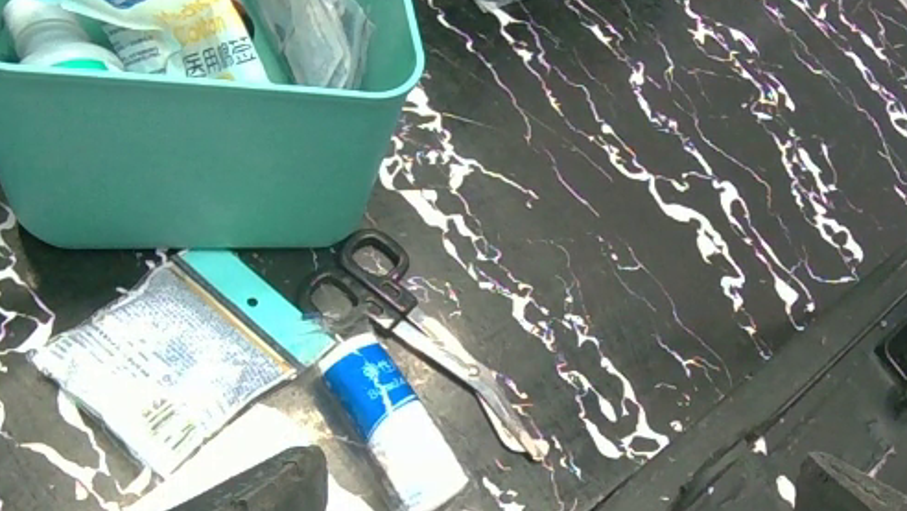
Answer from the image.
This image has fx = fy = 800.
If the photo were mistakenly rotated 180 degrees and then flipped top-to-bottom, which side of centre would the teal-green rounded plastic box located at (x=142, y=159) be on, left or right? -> right
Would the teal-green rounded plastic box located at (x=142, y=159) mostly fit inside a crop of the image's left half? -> yes
